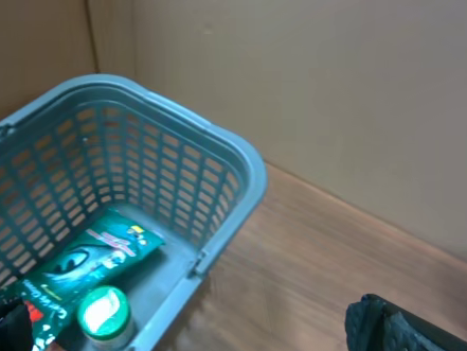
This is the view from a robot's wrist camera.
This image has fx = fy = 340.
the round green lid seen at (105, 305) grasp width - 6 centimeters
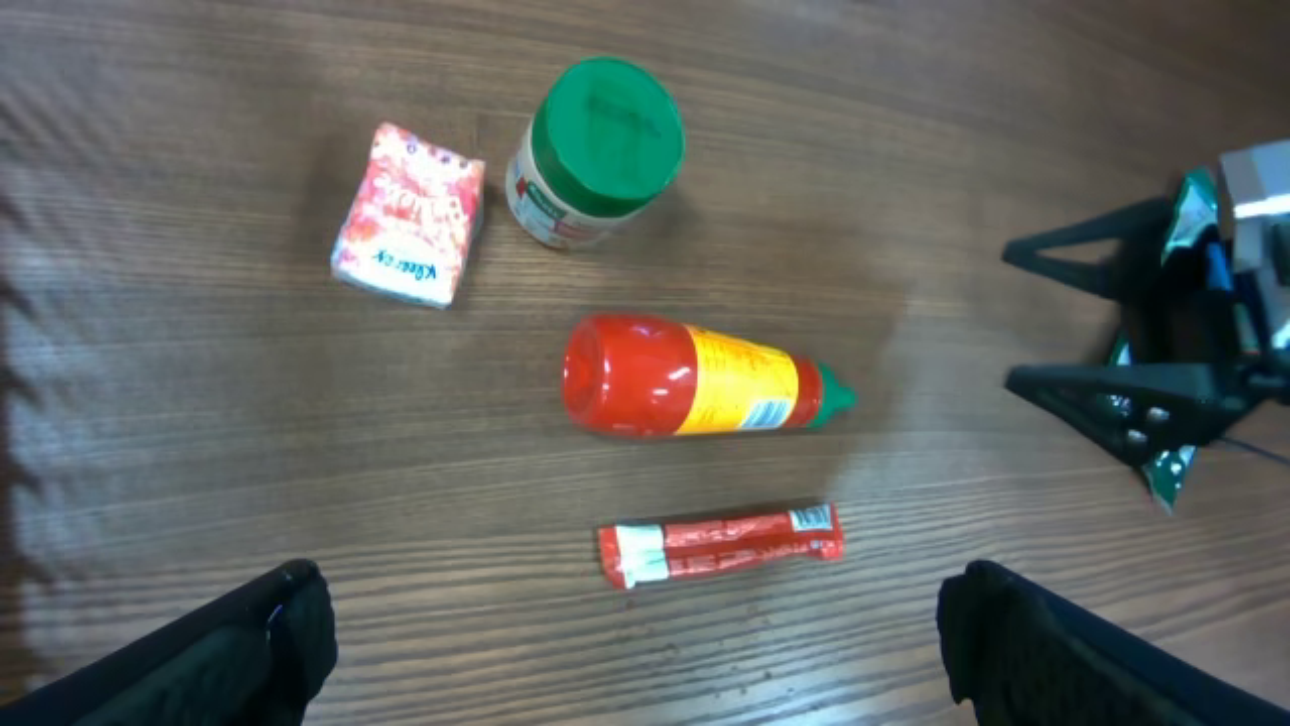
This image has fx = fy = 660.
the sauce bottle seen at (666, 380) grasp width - 5 centimeters
